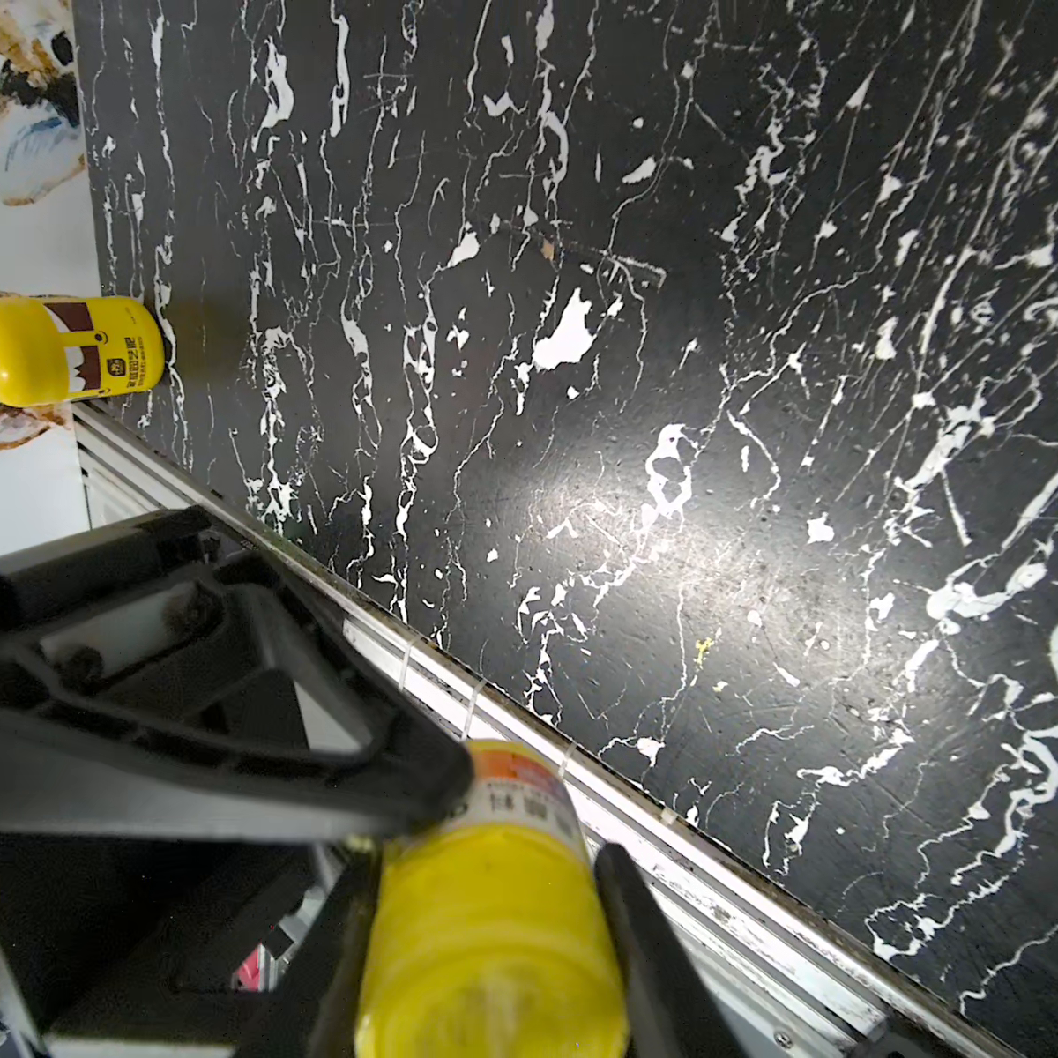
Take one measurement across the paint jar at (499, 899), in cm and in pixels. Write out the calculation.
Real size ≈ 2.8 cm
Opposite edges: (378, 899), (599, 899)
Apparent size = 599 − 378 = 221 px
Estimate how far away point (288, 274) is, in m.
0.396
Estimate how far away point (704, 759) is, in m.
0.328
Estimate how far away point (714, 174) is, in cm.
24.4
